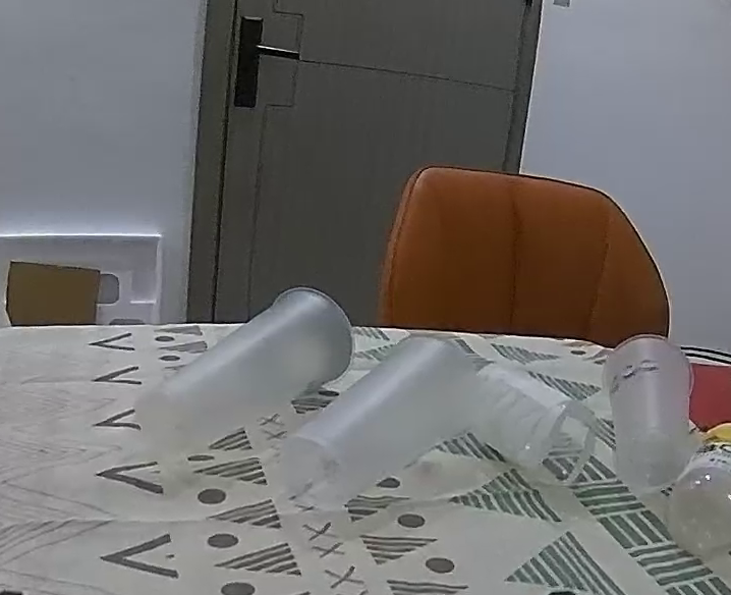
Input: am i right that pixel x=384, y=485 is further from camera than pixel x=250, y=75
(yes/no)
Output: No
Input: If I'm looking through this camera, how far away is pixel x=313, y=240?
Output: About 2.02 m from the camera.
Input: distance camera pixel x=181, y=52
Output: About 1.77 m.
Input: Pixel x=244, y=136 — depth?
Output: It's 1.88 m away.
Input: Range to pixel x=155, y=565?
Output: Around 0.39 m.
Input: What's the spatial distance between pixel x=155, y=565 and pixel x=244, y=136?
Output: My estimate is 1.61 m.
